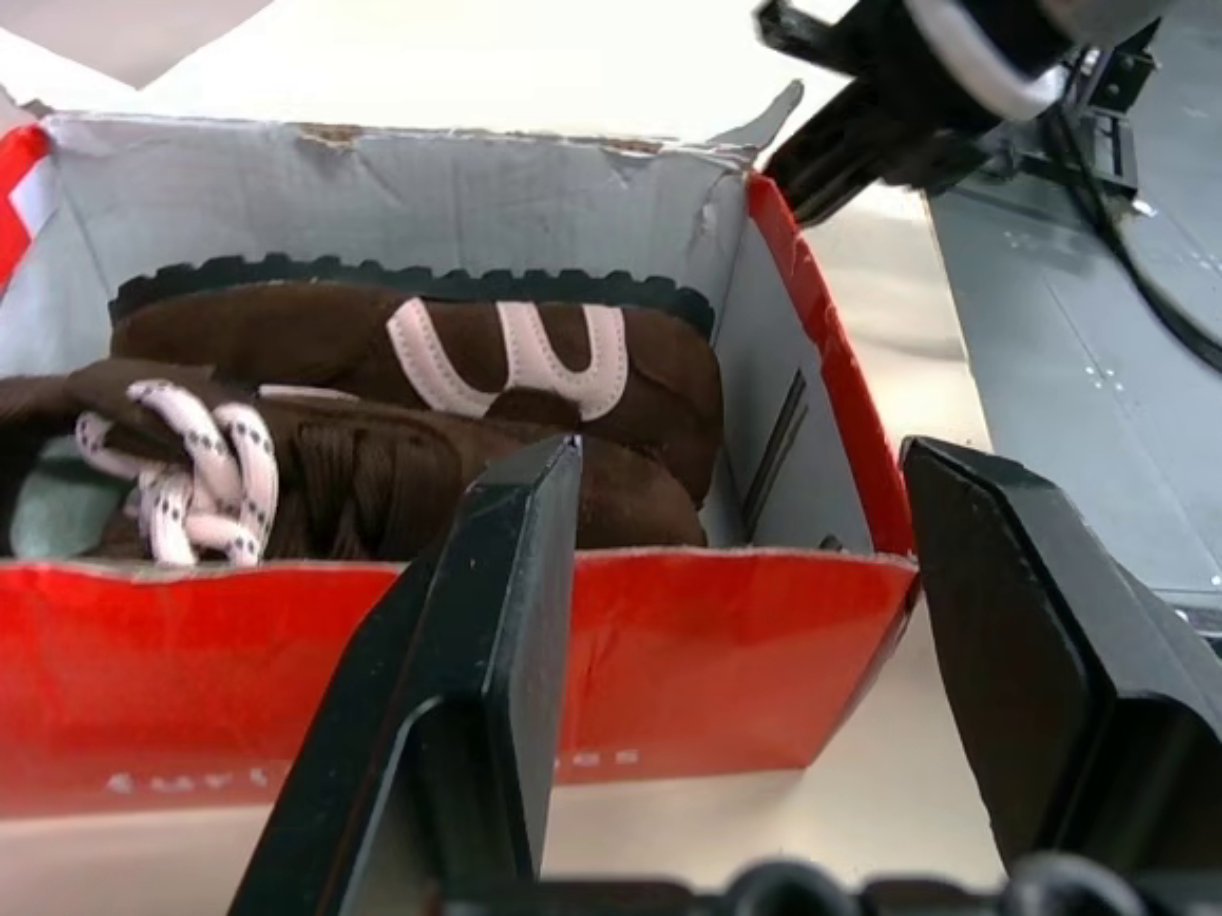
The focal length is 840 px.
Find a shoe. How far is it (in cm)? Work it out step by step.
Location: (629, 378)
Opposite edges: (216, 289), (719, 417)
Size in the image = sqrt((719 - 216)**2 + (417 - 289)**2) = 519 px
True size ~ 13.0 cm
Depth = focal length * true size / size in the image = 840 * 13.0 / 519 = 21.0 cm
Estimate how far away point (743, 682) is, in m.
0.16
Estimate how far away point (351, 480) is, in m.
0.17
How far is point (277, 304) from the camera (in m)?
0.20
